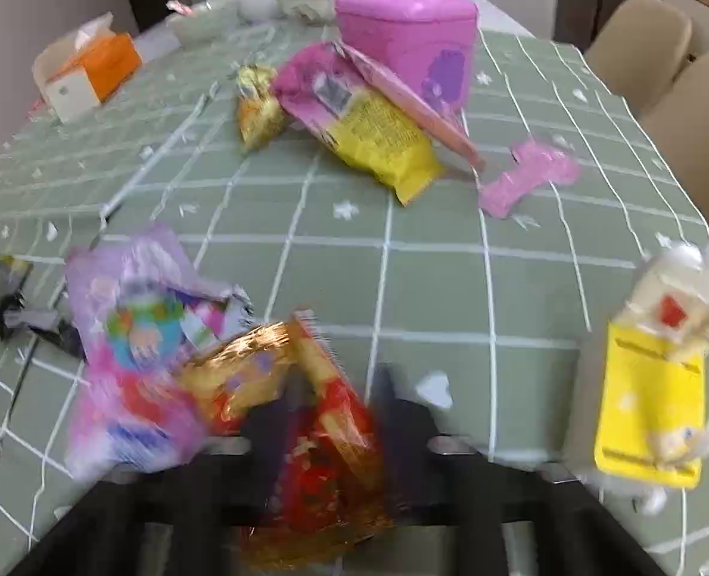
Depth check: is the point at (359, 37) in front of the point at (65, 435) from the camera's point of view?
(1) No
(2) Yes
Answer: 1
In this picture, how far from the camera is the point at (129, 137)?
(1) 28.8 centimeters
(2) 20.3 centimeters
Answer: 1
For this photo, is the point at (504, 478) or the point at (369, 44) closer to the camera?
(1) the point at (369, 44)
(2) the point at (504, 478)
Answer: 2
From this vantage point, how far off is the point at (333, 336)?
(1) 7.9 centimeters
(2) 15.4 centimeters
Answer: 2
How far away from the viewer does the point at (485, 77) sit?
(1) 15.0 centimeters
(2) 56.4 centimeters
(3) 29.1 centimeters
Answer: 3
